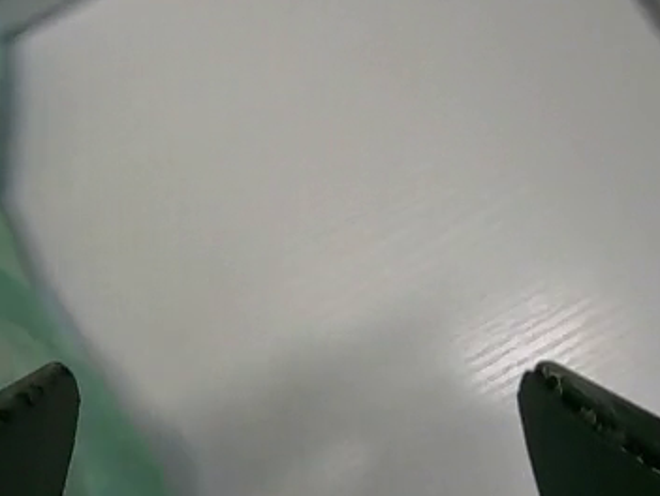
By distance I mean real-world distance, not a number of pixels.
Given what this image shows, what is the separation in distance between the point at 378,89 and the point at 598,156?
0.335ft

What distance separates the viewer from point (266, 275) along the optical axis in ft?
1.090

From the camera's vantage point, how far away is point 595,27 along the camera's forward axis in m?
0.337

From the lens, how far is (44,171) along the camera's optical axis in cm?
36.0

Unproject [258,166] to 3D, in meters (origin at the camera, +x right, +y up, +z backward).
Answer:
(-0.033, 0.038, -0.344)

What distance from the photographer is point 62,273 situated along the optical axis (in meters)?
0.346

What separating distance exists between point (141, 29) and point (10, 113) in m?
0.080

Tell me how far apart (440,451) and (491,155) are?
130 millimetres

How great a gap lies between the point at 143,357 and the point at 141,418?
0.088 ft

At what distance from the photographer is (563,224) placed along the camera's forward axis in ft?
1.047

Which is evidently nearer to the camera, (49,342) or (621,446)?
(621,446)

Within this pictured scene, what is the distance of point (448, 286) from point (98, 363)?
161mm

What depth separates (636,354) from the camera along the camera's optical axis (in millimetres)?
304

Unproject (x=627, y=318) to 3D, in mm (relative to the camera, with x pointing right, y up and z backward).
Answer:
(122, -29, -307)

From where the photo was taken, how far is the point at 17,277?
33.3 cm

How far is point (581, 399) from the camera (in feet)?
0.395

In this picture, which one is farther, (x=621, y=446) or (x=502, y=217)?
(x=502, y=217)

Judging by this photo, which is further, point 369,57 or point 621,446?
point 369,57

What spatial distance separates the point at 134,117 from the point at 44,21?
8.4 centimetres

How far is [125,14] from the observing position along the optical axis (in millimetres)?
377

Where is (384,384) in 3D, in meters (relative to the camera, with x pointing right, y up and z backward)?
(0.023, -0.058, -0.315)
